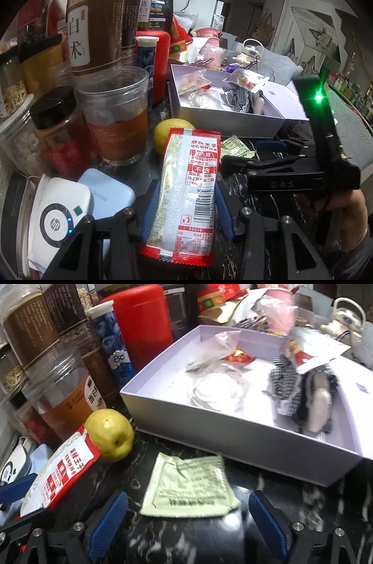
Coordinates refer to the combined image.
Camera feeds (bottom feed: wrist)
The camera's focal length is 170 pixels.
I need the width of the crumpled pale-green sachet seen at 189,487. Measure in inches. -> ~2.8 inches
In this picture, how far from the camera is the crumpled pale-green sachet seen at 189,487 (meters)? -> ~0.133 meters
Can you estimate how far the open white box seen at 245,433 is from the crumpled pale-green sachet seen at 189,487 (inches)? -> ~2.4 inches
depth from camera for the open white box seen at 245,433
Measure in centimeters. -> ~11.7 centimeters
